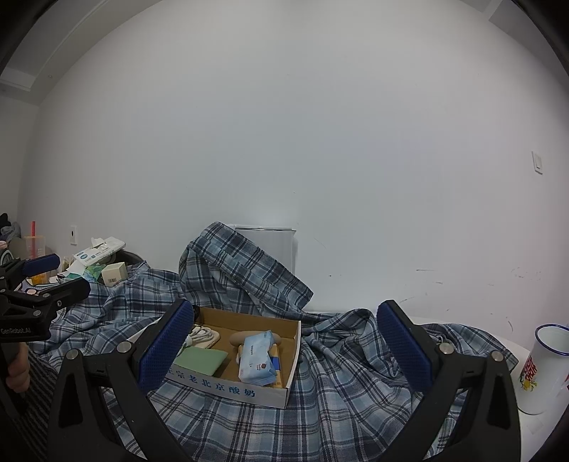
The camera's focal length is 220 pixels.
3D distance between the cardboard box at (249, 387) and pixel (158, 194) (cm) ... 61
pixel (158, 194)-the cardboard box at (249, 387) closer to camera ... cardboard box at (249, 387)
pixel (167, 224) camera depth (cm) ... 60
sensor-to-pixel (194, 261) distance (cm) ... 41
pixel (447, 152) camera depth (cm) ... 45
pixel (377, 87) vs pixel (253, 263) nearer ... pixel (253, 263)
pixel (383, 154) distance to camera (cm) ... 49
direct distance pixel (253, 263)–pixel (377, 87) (cm) ... 58
